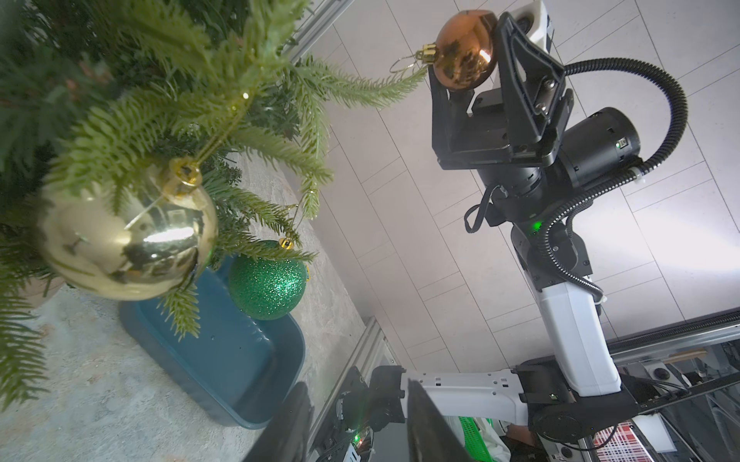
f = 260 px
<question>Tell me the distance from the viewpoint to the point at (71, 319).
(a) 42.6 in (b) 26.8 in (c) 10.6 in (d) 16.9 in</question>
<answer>(c)</answer>
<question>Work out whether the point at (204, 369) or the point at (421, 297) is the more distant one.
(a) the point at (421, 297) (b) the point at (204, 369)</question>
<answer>(a)</answer>
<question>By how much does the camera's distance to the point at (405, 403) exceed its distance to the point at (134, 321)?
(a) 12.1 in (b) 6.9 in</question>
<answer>(b)</answer>
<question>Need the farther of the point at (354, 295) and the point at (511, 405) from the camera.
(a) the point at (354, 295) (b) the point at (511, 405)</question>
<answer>(a)</answer>
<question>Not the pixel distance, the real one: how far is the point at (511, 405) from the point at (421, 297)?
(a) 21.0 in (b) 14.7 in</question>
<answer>(b)</answer>
